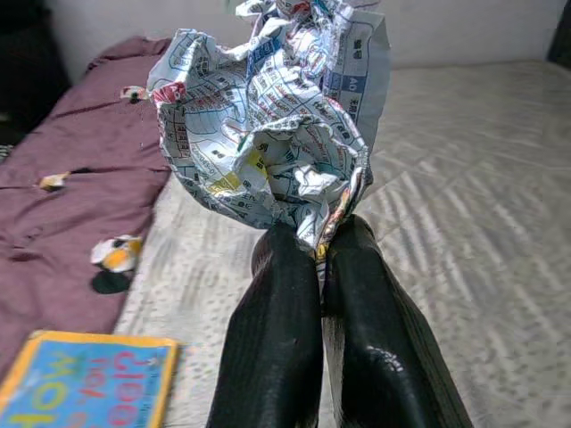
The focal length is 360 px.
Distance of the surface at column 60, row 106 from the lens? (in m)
1.103 meters

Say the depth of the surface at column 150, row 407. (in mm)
417 millimeters

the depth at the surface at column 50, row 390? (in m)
0.418 meters

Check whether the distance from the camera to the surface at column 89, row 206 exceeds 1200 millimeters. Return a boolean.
False

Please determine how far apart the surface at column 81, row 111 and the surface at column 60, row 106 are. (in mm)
91 millimeters

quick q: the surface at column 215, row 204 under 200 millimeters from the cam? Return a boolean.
True

